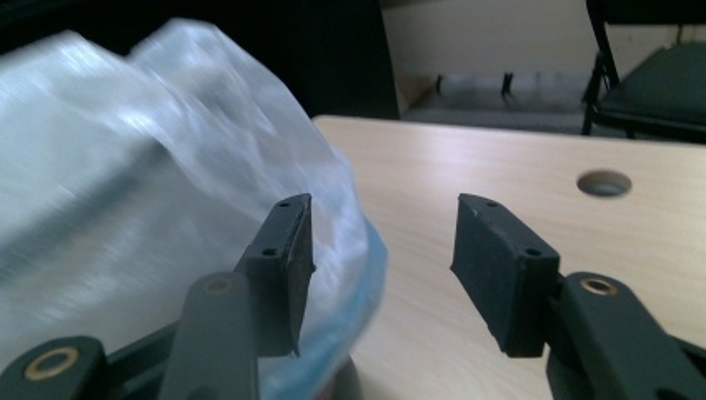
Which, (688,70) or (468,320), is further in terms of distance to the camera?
(688,70)

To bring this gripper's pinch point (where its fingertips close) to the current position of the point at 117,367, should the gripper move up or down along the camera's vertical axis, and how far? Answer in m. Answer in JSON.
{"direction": "down", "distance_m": 0.022}

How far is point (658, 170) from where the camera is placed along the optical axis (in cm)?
37.7

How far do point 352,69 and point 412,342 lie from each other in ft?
4.247

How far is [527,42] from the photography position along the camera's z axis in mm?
1461

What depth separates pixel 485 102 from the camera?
6.221ft

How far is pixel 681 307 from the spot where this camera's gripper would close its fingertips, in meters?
0.300

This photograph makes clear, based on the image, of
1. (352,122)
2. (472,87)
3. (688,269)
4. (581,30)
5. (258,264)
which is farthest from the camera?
(472,87)

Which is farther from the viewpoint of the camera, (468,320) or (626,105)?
(626,105)

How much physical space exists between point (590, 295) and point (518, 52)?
1.707 m

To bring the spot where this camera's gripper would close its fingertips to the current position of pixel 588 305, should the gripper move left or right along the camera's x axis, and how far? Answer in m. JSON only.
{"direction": "right", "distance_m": 0.030}

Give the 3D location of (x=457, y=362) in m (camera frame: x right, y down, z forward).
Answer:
(0.086, 0.134, 0.297)

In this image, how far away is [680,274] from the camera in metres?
0.292

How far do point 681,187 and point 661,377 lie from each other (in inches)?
16.55

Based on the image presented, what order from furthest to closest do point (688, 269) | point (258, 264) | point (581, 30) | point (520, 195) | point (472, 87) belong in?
point (472, 87) → point (581, 30) → point (520, 195) → point (688, 269) → point (258, 264)

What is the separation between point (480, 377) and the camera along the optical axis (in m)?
0.283

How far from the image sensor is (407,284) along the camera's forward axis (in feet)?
1.226

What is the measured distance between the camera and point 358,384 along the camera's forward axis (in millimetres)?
309

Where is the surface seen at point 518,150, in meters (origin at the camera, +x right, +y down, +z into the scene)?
(0.220, -0.064, 0.477)

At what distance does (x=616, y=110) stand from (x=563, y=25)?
656 mm

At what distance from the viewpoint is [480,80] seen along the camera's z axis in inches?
82.49

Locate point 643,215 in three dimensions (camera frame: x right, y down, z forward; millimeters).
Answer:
(279, 16, 344)

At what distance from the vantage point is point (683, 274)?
0.291 meters

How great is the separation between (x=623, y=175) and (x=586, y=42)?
121.7cm

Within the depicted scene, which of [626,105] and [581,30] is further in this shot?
[581,30]

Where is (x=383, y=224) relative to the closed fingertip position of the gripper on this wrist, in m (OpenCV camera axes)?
(0.031, 0.024, 0.343)
